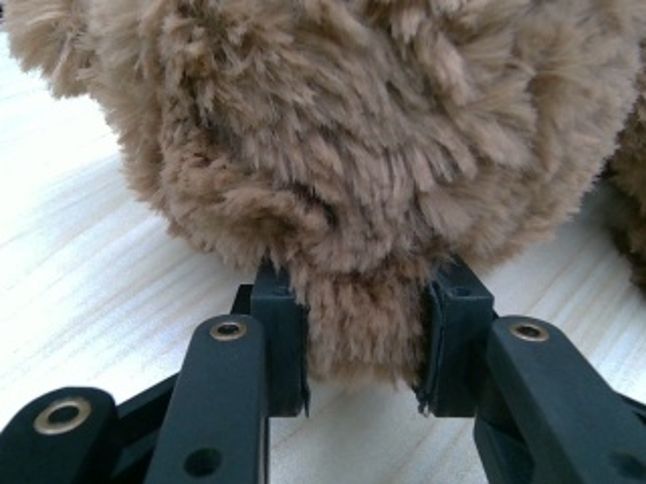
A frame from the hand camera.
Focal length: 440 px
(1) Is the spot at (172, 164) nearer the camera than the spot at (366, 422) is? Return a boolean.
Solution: true
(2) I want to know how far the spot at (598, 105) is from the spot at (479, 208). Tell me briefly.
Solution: Around 1.1 in.
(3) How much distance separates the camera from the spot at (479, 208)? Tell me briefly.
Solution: It's 3.3 in away.
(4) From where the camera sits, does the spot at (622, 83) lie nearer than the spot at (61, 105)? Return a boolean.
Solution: true
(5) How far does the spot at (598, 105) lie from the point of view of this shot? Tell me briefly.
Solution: About 3.2 in.
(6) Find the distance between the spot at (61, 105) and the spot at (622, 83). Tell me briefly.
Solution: I'd say 9.8 in.
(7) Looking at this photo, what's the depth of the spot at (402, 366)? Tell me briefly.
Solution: The depth is 3.4 in.
